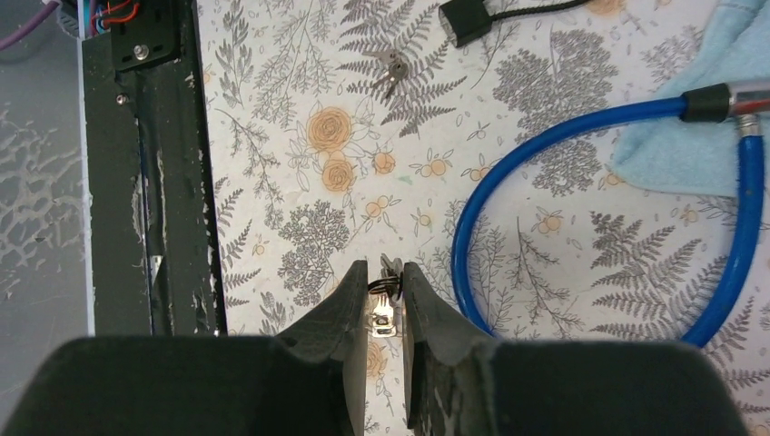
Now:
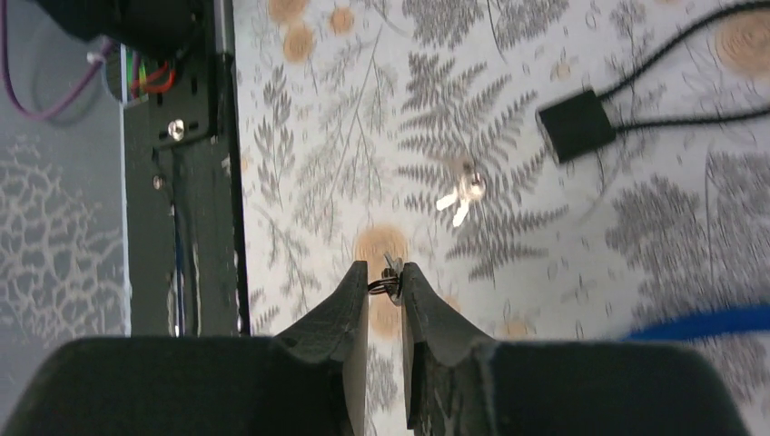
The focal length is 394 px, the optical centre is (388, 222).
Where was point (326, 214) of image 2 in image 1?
[282, 107]
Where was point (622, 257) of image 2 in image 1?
[505, 104]
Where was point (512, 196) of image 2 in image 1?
[427, 74]
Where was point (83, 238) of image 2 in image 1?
[35, 162]
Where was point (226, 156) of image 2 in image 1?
[189, 74]
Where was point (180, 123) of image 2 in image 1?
[144, 46]
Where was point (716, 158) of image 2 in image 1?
[555, 35]
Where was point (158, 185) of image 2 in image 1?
[121, 102]
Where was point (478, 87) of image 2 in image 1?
[397, 3]
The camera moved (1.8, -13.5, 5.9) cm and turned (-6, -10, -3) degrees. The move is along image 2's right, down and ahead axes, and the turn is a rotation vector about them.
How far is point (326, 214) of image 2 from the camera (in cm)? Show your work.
In image 1: (282, 107)
Lens distortion: small
Corrected for the turn = (282, 107) rotated by (6, 10, 3) degrees = (358, 61)
Parallax in y = 61 − 214 = -153 px
Pixels from centre = 61 − 222 = -161 px
Depth = (focal length × move down − pixels from centre × move ahead) / parallax = (394 × (-13.5) − (-161) × 5.9) / (-153) = (-5319 − (-949.9)) / (-153) = -4369.1 / (-153) = 28.6 cm
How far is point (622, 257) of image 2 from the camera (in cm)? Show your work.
In image 1: (505, 104)
Lens distortion: small
Corrected for the turn = (505, 104) rotated by (6, 10, 3) degrees = (599, 56)
Parallax in y = 56 − 257 = -201 px
Pixels from centre = 56 − 222 = -166 px
Depth = (focal length × move down − pixels from centre × move ahead) / parallax = (394 × (-13.5) − (-166) × 5.9) / (-201) = (-5319 − (-979.4)) / (-201) = -4339.6 / (-201) = 21.6 cm
